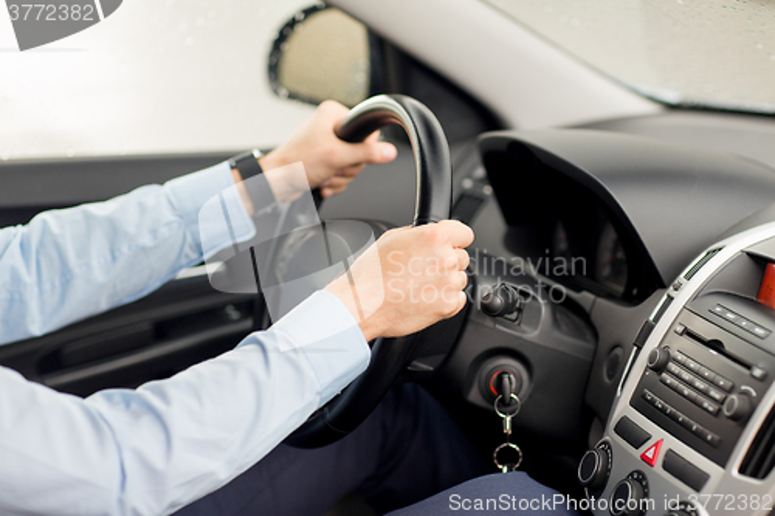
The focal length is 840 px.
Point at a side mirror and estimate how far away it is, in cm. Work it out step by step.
Position in the image: (323, 58)
Opposite edges: (270, 55), (372, 62)
Size in the image = √((372 − 270)² + (62 − 55)²) = 102 px
Physical size ≈ 18.0 cm
Distance from the camera = focal length × physical size ÷ size in the image = 840 × 18.0 ÷ 102 = 148.2 cm
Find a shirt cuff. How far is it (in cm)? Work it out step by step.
Position in the image: (324, 341)
Opposite edges: (299, 304), (351, 380)
Size in the image = √((351 − 299)² + (380 − 304)²) = 92 px
Physical size ≈ 8.8 cm
Distance from the camera = focal length × physical size ÷ size in the image = 840 × 8.8 ÷ 92 = 80.3 cm
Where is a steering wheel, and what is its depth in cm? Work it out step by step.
Position in the image: (425, 213)
Opposite edges: (338, 439), (419, 104)
Size in the image = √((419 − 338)² + (439 − 104)²) = 345 px
Physical size ≈ 35.4 cm
Distance from the camera = focal length × physical size ÷ size in the image = 840 × 35.4 ÷ 345 = 86.2 cm
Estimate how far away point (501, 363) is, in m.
1.012
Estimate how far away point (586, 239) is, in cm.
118.4
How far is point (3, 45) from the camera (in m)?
1.281
